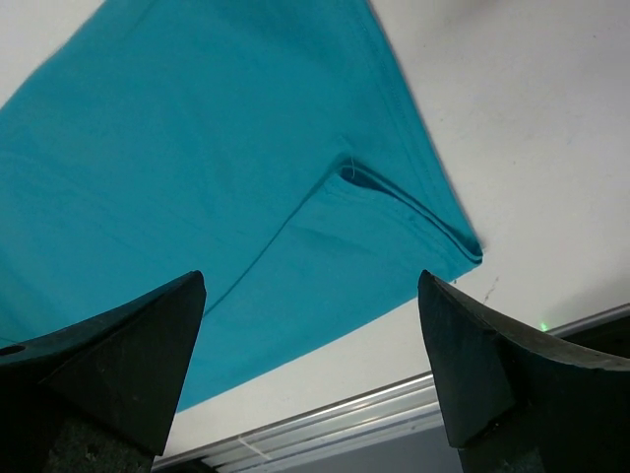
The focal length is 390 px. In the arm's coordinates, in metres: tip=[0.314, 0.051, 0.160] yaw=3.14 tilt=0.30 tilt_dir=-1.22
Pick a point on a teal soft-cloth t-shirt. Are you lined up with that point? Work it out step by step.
Teal soft-cloth t-shirt: pixel (241, 142)
Spot straight below the gripper: (340, 142)
Gap right in the picture ≈ -0.071 m
Gap up in the picture ≈ -0.002 m
Picture right, in the arm's axes = (cos(yaw), sin(yaw)) = (cos(3.14), sin(3.14)) = (-1.000, 0.002)
Picture up, in the arm's axes = (-sin(yaw), cos(yaw)) = (-0.002, -1.000)
Move = gap right × picture right + gap up × picture up = -0.071 × (-1.000, 0.002) + (-0.002) × (-0.002, -1.000) = (0.071, 0.002) m
New position = tip + move = (0.314, 0.051) + (0.071, 0.002) = (0.385, 0.053) m
Length of the move = √(0.071² + 0.002²) = 0.071 m
Lined up (within 0.02 m)? 0.071 ≥ 0.02, so no
